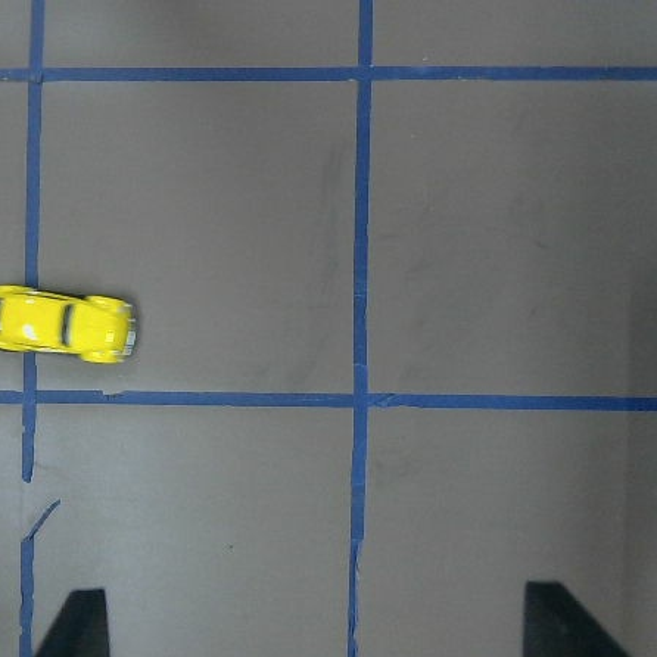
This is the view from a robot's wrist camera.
> how much further does the gripper need to advance to be level with the car at pixel (19, 317)
Use inches. Tell me briefly.
13 inches forward.
> From the hand camera, give the car at pixel (19, 317)'s vertical offset from the gripper centerline. Use inches. Tell me briefly.
Roughly 2 inches up.
> Determine the left-right offset of the car at pixel (19, 317) from the fingertips. Use inches. Tell me briefly.
About 7 inches left, I think.
